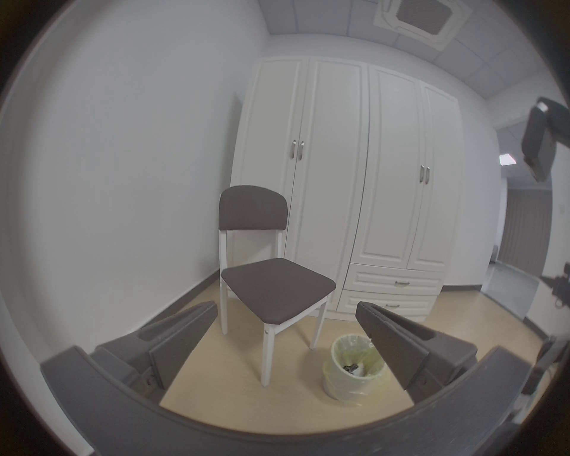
The camera is separated from pixel (347, 131) by 75.6 centimeters.
The estimated distance from pixel (197, 358) to pixel (347, 131) is 142.9 centimeters.
Between pixel (319, 282) and pixel (317, 188), the one lying at greater depth is pixel (317, 188).
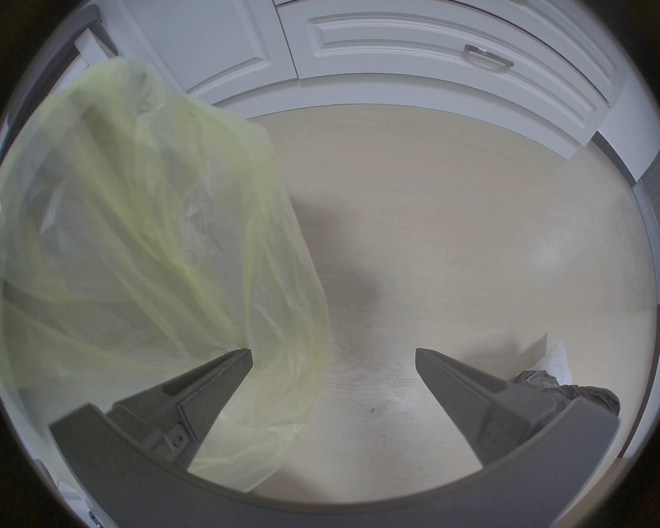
The camera is separated from pixel (479, 228) by 21.1 centimeters.
The estimated distance from pixel (363, 336) to pixel (317, 261) is 11.1 centimeters.
Between pixel (466, 332) and pixel (396, 218), the one lying at greater depth is pixel (396, 218).
